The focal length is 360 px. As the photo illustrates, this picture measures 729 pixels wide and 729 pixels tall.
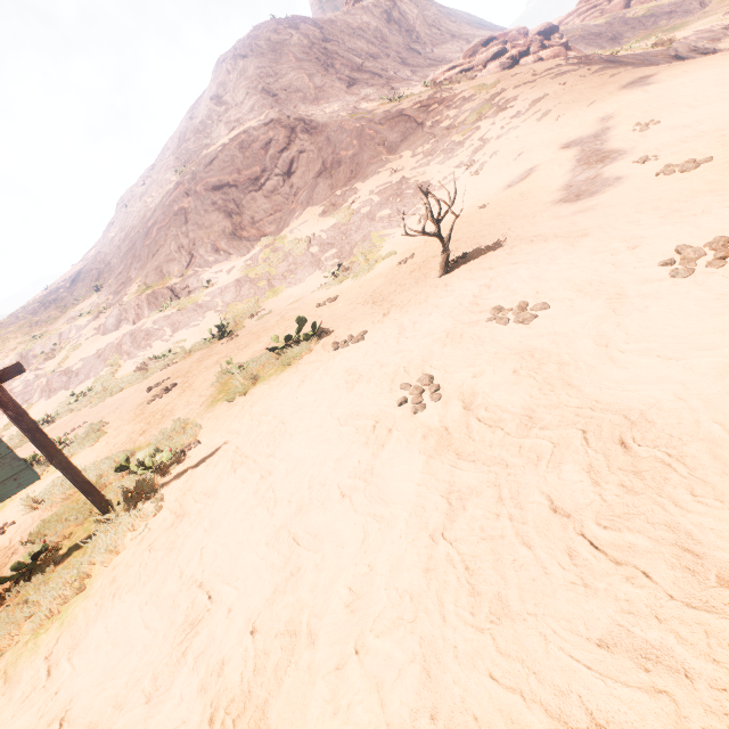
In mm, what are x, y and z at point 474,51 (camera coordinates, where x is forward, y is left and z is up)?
(33094, -9980, 28388)

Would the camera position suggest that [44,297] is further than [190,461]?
Yes

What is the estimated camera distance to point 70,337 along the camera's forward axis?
81.8ft

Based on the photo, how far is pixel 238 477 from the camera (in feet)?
14.0

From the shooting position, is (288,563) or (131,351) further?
(131,351)

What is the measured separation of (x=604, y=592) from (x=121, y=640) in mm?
3404

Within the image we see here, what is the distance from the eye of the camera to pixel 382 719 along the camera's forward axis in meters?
1.68

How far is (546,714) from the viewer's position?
1465mm

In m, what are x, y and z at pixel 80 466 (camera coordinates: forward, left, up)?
(6.93, 5.41, -1.94)

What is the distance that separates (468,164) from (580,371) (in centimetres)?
1531

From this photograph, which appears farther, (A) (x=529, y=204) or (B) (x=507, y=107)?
(B) (x=507, y=107)

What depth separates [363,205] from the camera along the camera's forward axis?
17.4 m

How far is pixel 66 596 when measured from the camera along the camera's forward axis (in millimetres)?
3602

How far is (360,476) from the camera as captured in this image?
10.8 ft

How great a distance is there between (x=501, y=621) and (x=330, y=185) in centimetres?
2317

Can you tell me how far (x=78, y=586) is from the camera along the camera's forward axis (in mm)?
3689

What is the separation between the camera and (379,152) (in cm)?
2072

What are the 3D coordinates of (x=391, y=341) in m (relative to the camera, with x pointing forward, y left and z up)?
(5.97, -0.44, 0.38)

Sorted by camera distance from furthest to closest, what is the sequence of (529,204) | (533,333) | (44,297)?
(44,297)
(529,204)
(533,333)

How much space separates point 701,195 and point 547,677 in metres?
7.26

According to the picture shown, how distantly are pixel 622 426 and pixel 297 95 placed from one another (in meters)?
39.7

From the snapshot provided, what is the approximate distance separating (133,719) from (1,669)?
6.45 feet

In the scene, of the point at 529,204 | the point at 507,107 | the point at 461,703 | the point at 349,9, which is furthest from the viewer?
the point at 349,9
